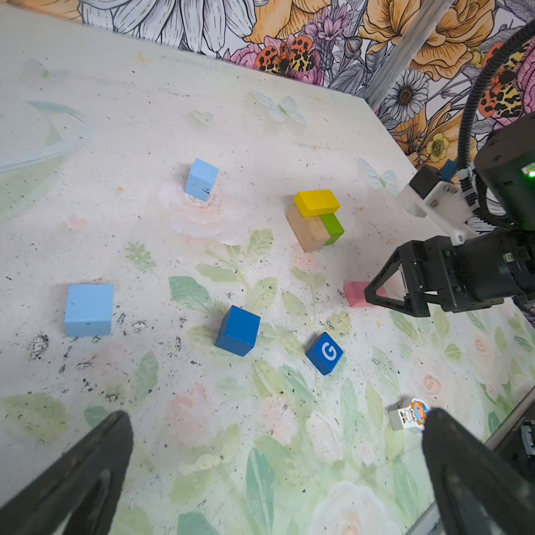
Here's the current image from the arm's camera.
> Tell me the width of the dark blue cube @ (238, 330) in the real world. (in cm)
3.4 centimeters.
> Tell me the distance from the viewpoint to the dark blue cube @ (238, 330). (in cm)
27.3 centimeters.
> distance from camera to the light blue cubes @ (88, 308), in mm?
229 millimeters.
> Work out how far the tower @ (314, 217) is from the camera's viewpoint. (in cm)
40.5 centimeters.
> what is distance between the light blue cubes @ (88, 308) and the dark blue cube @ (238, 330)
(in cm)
11.9 centimeters.
